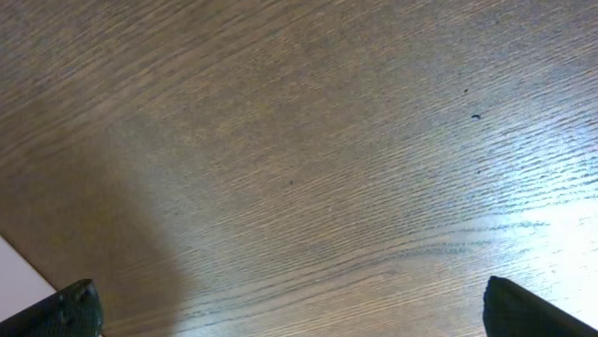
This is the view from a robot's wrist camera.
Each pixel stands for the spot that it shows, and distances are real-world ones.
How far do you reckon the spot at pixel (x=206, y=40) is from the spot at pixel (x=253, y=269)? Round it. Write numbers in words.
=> Fifteen centimetres.
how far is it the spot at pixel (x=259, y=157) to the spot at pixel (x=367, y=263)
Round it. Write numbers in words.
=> Ten centimetres.
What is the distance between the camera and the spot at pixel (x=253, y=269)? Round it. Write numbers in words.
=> Twenty-six centimetres.
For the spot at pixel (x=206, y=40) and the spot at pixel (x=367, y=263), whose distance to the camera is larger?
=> The spot at pixel (x=367, y=263).
